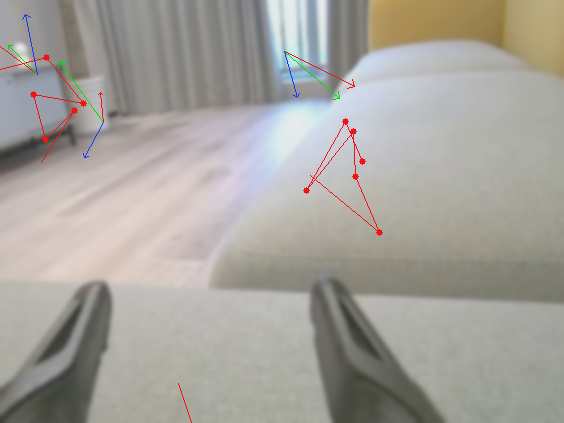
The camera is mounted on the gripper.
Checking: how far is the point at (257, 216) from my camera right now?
0.56 meters
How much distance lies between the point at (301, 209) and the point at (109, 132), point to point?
3.02 meters
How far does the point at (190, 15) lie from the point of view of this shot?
3.58 meters
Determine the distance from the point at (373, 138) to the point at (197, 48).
3.16 meters
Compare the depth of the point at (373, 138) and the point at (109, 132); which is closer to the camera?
The point at (373, 138)
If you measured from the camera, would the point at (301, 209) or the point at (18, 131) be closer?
The point at (301, 209)
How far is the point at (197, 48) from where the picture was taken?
3.65 meters
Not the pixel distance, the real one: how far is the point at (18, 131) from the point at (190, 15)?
1.65 meters
